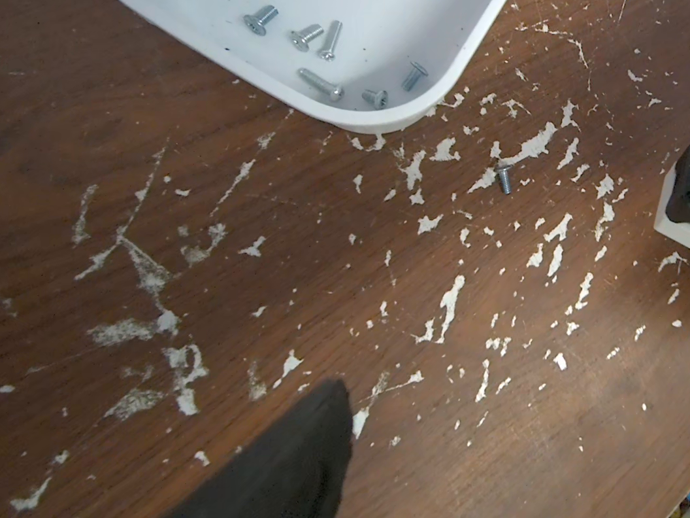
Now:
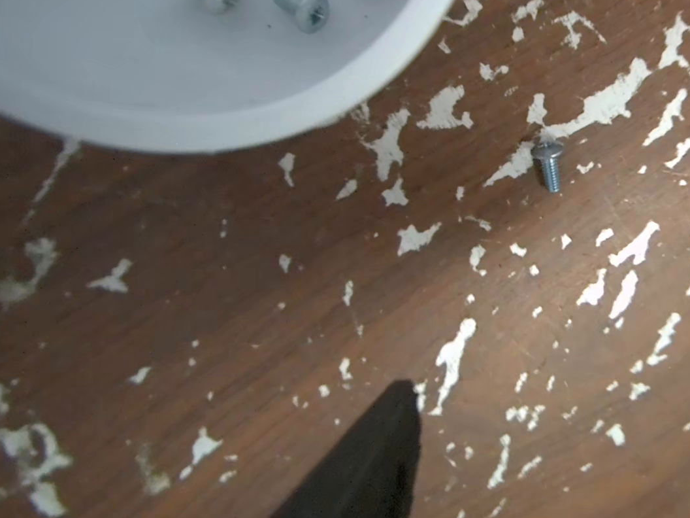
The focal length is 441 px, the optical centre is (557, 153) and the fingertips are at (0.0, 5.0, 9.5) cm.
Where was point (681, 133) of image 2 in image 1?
[578, 162]
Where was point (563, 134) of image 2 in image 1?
[511, 163]
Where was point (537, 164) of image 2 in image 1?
[497, 179]
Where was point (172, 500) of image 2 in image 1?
[266, 405]
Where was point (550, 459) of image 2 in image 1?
[517, 379]
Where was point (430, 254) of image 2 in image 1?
[436, 233]
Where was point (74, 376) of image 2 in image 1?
[220, 311]
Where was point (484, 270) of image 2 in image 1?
[469, 243]
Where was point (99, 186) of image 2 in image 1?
[255, 193]
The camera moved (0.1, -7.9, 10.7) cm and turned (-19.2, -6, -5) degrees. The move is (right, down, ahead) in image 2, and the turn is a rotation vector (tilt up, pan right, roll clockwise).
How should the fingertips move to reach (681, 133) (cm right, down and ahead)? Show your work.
Match in image 1: (578, 162)
Lens distortion: small
Without the rotation = (578, 162) rotated by (19.2, 6, 5) degrees = (633, 13)
Parallax in y = 13 - 133 = -120 px
Pixels from centre = 13 - 153 = -140 px
Depth = (focal length * move down - pixels from centre * move ahead) / parallax = (441 * (-7.9) - (-140) * 10.7) / (-120) = (-3483.9 - (-1498)) / (-120) = -1985.9 / (-120) = 16.5 cm
Right of the camera = (x - centre x) * depth / focal length = (681 - 557) * 16.5 / 441 = 4.6 cm
Down from the camera = (y - centre y) * depth / focal length = (133 - 153) * 16.5 / 441 = -0.7 cm
From the fingertips = (right, down, depth) - fingertips = (4.6, -0.7, 16.5) - (0.0, 5.0, 9.5) = (4.6, -5.7, 7.0) cm
Between the fingers? no
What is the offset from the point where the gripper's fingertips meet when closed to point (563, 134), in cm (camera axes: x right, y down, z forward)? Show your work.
Match in image 1: (511, 163)
Lens distortion: small
Without the rotation = (511, 163) rotated by (19.2, 6, 5) degrees = (563, 9)
Parallax in y = 9 - 134 = -125 px
Pixels from centre = 9 - 153 = -144 px
Depth = (focal length * move down - pixels from centre * move ahead) / parallax = (441 * (-7.9) - (-144) * 10.7) / (-125) = (-3483.9 - (-1540.8)) / (-125) = -1943.1 / (-125) = 15.5 cm
Right of the camera = (x - centre x) * depth / focal length = (563 - 557) * 15.5 / 441 = 0.2 cm
Down from the camera = (y - centre y) * depth / focal length = (134 - 153) * 15.5 / 441 = -0.7 cm
From the fingertips = (right, down, depth) - fingertips = (0.2, -0.7, 15.5) - (0.0, 5.0, 9.5) = (0.2, -5.7, 6.0) cm
Between the fingers? no
